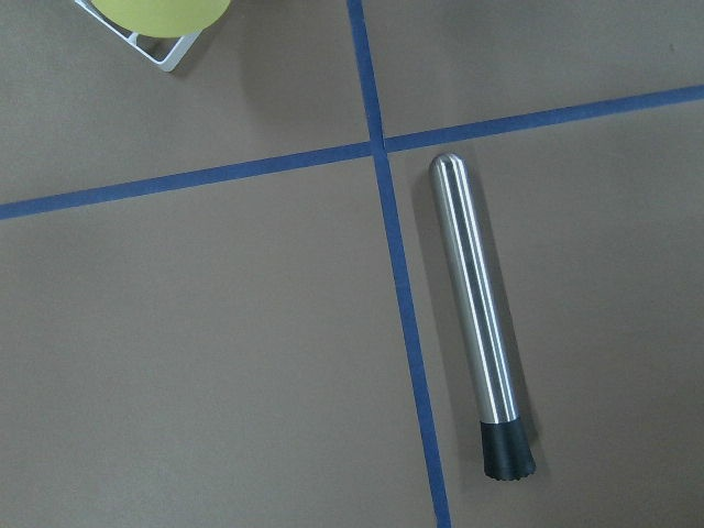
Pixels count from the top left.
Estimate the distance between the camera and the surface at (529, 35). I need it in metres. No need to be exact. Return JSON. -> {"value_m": 0.34}
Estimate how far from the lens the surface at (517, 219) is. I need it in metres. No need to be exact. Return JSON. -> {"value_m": 0.34}
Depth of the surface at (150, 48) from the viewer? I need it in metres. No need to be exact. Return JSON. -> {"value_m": 0.33}
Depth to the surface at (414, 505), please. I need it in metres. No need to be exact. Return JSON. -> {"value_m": 0.34}
